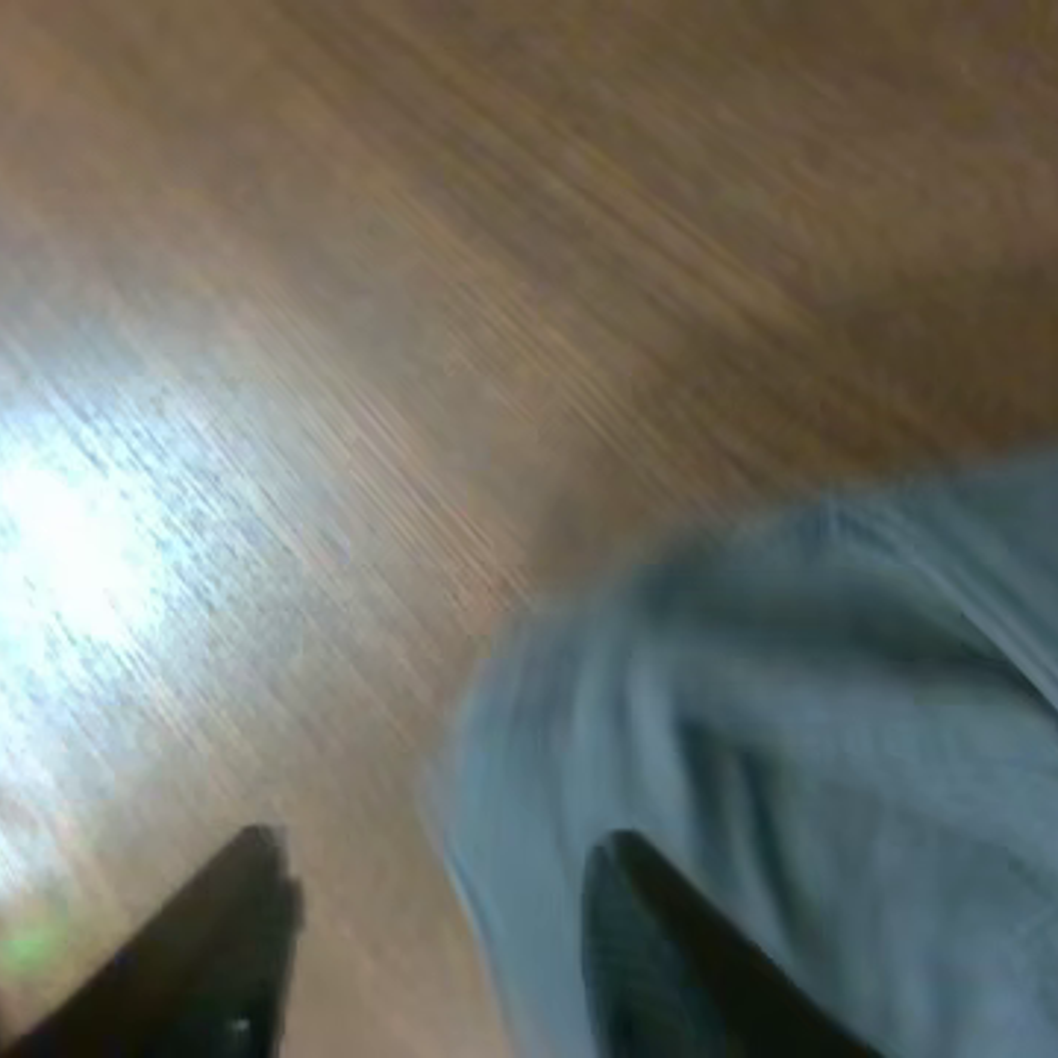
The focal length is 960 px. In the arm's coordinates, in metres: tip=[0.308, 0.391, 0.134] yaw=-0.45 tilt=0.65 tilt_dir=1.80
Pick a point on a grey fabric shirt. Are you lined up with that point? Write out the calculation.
Grey fabric shirt: pixel (968, 706)
Where the gripper would land, going straight down: (697, 709)
Error right in the image: about 0.056 m
Error up in the image: about 0.004 m
Image right, in the arm's axes = (cos(yaw), sin(yaw)) = (cos(-0.45), sin(-0.45)) = (0.900, -0.435)
Image up, in the arm's axes = (-sin(yaw), cos(yaw)) = (0.435, 0.900)
Move = error right * image right + error up * image up = 0.056 * (0.900, -0.435) + 0.004 * (0.435, 0.900) = (0.052, -0.021) m
Goal = tip + move = (0.308, 0.391) + (0.052, -0.021) = (0.360, 0.370) m
Length of the move = sqrt(0.052^2 + (-0.021)^2) = 0.056 m
Lined up (within 0.02 m)? 0.056 >= 0.02, so no
